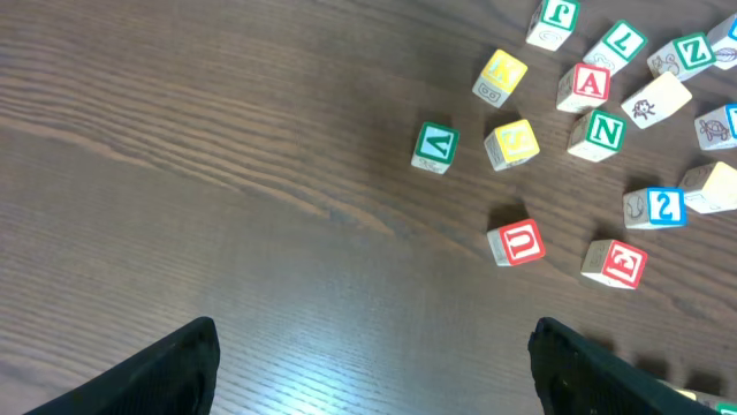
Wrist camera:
After a horizontal flip of the picture, which one should I tell a viewer is the leftmost, the yellow block near column 504, row 69 or the wooden cube near column 615, row 261? the wooden cube
Does a leftward nudge carry the yellow block near column 504, row 69 away from the centre or toward the centre of the image? toward the centre
If a printer prints this photo starting from its bottom edge, which of the wooden cube near column 615, row 261 or the yellow block near column 504, row 69 gets printed first? the wooden cube
